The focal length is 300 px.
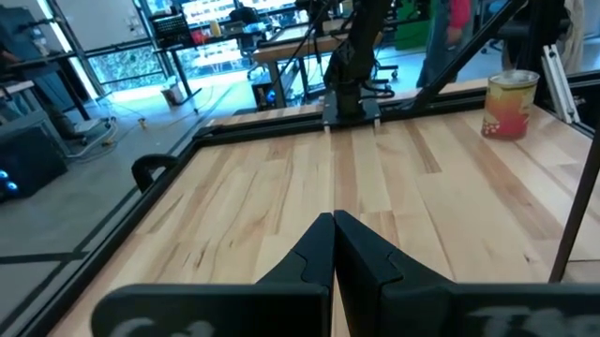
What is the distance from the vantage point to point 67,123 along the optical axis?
333.9cm

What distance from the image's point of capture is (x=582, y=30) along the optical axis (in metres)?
2.079

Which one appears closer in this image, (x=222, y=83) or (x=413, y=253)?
(x=413, y=253)

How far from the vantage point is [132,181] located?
2.448m

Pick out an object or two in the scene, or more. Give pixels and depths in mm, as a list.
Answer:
- bare tabletop (309, 178): 515 mm

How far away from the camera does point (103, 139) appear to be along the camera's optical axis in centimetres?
334.3

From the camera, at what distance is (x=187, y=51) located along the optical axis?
159.27 inches

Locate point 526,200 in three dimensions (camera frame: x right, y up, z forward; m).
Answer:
(0.279, -0.037, 0.376)

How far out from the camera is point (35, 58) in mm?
3318

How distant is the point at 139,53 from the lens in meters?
4.131

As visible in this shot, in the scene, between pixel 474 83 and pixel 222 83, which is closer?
pixel 474 83

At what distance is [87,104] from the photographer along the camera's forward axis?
422.8 cm

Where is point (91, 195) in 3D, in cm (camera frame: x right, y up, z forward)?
(-167.3, -18.8, 237.9)

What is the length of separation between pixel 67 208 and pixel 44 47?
93.63 inches

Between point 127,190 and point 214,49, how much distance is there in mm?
2448

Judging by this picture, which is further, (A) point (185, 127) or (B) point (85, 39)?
(B) point (85, 39)

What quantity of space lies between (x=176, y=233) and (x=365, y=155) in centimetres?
33.7

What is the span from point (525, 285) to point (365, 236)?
0.161ft
